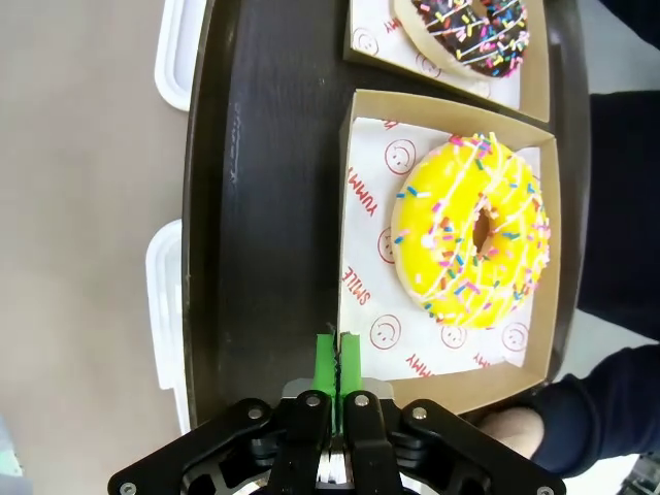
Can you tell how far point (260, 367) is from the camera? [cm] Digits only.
17.4
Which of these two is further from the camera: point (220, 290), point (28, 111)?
point (28, 111)
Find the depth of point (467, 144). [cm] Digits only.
17.3
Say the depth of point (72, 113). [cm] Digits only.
30.6
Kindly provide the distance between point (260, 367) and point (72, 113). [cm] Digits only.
33.9
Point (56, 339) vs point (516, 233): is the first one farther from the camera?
Yes.
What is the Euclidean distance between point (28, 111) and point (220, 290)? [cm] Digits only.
34.8
